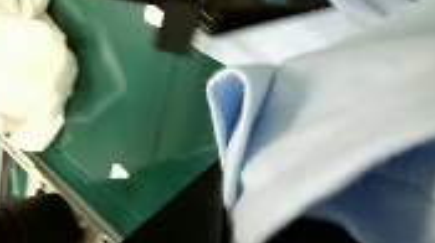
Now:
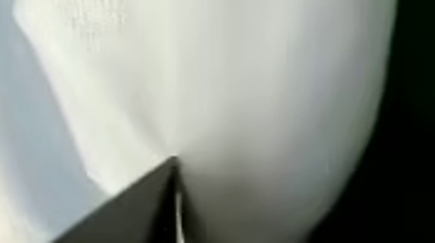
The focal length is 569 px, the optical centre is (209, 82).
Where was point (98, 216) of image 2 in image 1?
on the gripper
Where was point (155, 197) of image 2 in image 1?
on the gripper
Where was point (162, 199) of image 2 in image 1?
on the gripper
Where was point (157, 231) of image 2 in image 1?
on the gripper
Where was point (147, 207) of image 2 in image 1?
on the gripper
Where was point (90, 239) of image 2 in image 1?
on the gripper
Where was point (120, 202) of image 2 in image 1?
on the gripper
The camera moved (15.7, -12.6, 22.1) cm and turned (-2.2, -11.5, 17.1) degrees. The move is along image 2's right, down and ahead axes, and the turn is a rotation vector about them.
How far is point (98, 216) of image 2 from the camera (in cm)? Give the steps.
In image 1: it moves with the camera, so can't triangulate
Depth by eye ≈ 11.9 cm
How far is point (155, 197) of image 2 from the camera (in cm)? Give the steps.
In image 1: it moves with the camera, so can't triangulate
Depth by eye ≈ 13.2 cm
